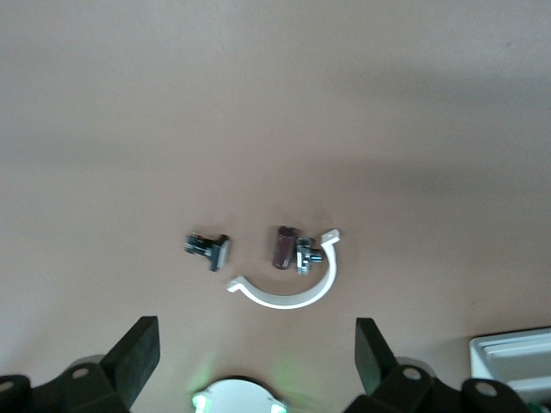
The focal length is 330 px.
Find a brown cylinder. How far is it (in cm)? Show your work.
Position in the image: (284, 251)
Edge pixels: (279, 269), (289, 226)
Size in pixels = √((289 − 279)² + (269 − 226)²) = 44 px
Real size ≈ 6.7 cm
Distance from the camera = focal length × real size / size in pixels = 330 × 6.7 / 44 = 50.2 cm
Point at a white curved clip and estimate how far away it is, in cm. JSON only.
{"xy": [311, 296], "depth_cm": 54.1}
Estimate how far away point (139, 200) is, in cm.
50.3
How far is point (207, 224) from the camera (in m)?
0.513
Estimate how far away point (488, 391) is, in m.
0.094
